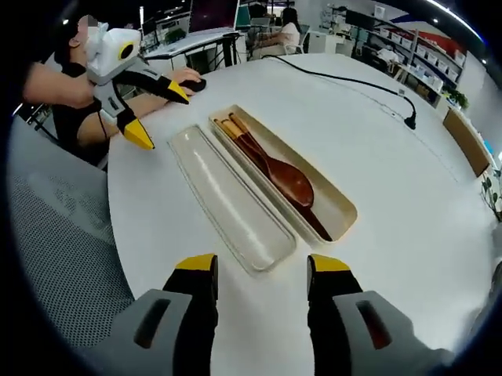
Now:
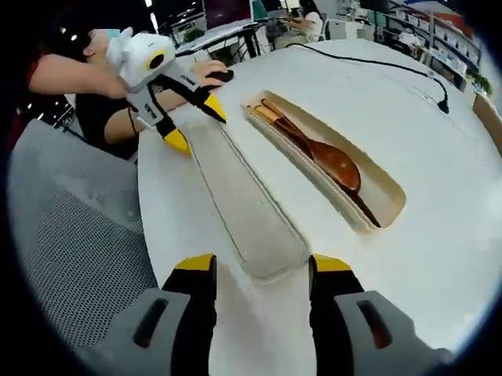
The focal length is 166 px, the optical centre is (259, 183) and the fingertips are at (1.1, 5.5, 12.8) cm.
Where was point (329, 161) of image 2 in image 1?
[285, 179]
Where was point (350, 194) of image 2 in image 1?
[301, 210]
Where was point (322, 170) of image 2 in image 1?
[276, 187]
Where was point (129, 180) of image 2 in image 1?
[99, 187]
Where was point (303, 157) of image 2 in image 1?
[259, 173]
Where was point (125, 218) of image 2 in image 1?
[94, 226]
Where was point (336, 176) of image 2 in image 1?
[290, 193]
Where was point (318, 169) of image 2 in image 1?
[273, 186]
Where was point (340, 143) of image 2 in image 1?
[298, 162]
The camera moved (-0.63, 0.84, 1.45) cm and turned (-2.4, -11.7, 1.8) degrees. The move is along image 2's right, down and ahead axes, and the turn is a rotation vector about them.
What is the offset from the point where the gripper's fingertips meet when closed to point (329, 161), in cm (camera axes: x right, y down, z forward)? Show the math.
Same point in image 1: (285, 179)
Lens distortion: small
Without the rotation = (285, 179) rotated by (2.4, 11.7, -1.8) degrees = (321, 170)
Disparity in y = 170 − 161 = 9 px, too small to triangulate
Depth by eye ≈ 14.9 cm
Right of the camera ≈ 6.8 cm
Down from the camera ≈ -2.1 cm
From the fingertips = (right, down, depth) − fingertips = (6.8, -2.1, 14.9) − (1.1, 5.5, 12.8) = (5.7, -7.6, 2.1) cm
Would closing now pinch that exact spot? no
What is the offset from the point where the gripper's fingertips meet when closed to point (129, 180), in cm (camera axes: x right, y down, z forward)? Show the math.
Same point in image 1: (99, 187)
Lens distortion: too large to triangulate
Depth by eye ≈ 21.6 cm
Right of the camera ≈ -22.0 cm
Down from the camera ≈ -0.4 cm
From the fingertips = (right, down, depth) − fingertips = (-22.0, -0.4, 21.6) − (1.1, 5.5, 12.8) = (-23.1, -5.9, 8.8) cm
Would closing now pinch that exact spot? no
